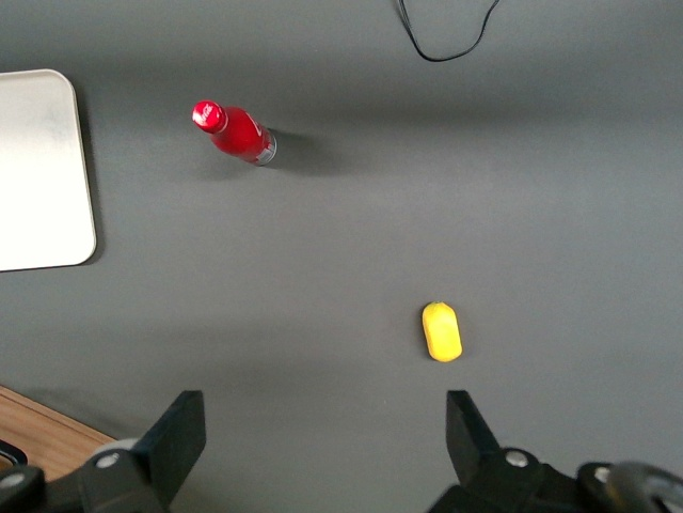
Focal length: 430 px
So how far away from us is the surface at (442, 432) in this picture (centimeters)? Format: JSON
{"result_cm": 65.6}
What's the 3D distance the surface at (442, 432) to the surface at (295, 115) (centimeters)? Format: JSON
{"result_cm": 51.6}
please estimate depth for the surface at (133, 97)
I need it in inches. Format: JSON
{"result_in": 22.1}
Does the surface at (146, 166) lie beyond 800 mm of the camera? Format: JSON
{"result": false}
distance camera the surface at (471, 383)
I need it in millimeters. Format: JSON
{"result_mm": 625}
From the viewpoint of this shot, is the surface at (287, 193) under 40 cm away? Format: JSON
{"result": false}
